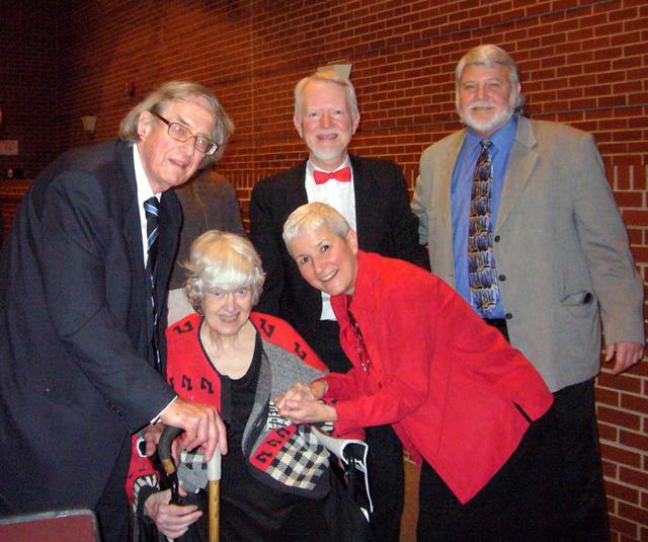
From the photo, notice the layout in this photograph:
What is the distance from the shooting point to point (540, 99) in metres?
3.81

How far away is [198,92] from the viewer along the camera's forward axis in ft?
5.84

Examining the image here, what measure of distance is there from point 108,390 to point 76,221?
15.6 inches

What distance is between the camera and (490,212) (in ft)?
8.14

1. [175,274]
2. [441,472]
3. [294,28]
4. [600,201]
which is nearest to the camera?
[441,472]

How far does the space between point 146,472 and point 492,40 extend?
3256 millimetres

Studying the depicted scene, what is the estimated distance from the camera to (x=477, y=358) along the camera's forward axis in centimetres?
199

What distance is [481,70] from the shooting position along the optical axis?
2.50m

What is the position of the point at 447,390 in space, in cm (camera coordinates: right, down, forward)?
(37, 36, 198)

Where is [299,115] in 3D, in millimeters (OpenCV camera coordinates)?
(-97, -605, 2580)

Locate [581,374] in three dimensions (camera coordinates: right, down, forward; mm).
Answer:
(948, 380, 2434)

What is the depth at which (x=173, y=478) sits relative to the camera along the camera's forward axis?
1.76 meters

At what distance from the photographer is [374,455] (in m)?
2.50

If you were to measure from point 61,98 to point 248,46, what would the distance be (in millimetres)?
4954

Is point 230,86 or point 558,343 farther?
point 230,86

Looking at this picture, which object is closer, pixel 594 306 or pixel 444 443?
pixel 444 443

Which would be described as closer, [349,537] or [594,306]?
[349,537]

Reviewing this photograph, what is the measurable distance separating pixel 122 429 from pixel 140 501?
41cm

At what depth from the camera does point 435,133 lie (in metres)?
4.45

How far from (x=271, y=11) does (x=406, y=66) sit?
1.84 meters

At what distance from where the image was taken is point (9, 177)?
970 cm

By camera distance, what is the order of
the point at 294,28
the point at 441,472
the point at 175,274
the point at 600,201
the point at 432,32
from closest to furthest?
1. the point at 441,472
2. the point at 600,201
3. the point at 175,274
4. the point at 432,32
5. the point at 294,28

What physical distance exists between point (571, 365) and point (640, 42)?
6.00 ft
